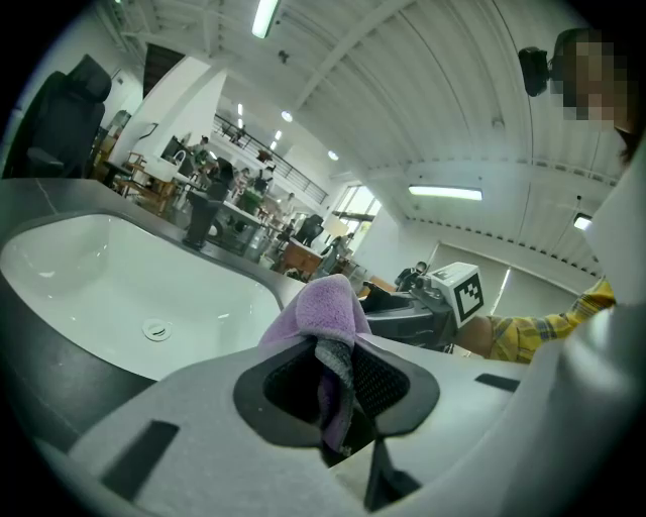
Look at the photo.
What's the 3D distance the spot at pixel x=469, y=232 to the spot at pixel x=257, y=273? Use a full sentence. The 3D distance between the spot at pixel x=469, y=232 and the spot at pixel x=257, y=273 comes to 426.7 cm.
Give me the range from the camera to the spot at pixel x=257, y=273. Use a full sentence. The distance from the camera to the spot at pixel x=257, y=273 is 39.9 cm.
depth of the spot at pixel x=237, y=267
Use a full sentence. The distance from the camera to the spot at pixel x=237, y=267 is 35.3 cm.
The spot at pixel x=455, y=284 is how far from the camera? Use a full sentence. The z-distance from the camera to the spot at pixel x=455, y=284 is 16.3 cm.
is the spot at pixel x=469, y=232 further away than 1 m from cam Yep.
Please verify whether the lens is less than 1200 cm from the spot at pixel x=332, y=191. Yep.
